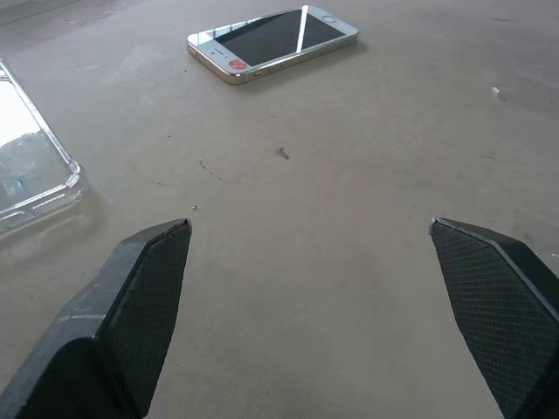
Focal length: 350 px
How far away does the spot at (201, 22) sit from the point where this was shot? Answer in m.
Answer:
It's roughly 0.260 metres from the lens.
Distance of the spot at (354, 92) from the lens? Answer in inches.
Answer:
Estimated at 8.5 inches.
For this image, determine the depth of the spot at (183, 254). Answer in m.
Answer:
The spot at (183, 254) sits about 0.097 metres away.
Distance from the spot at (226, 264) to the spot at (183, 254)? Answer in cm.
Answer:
The distance is about 3.5 centimetres.
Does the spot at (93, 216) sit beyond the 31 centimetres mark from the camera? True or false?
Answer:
False.
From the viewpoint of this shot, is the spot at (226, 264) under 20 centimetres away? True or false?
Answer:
True.
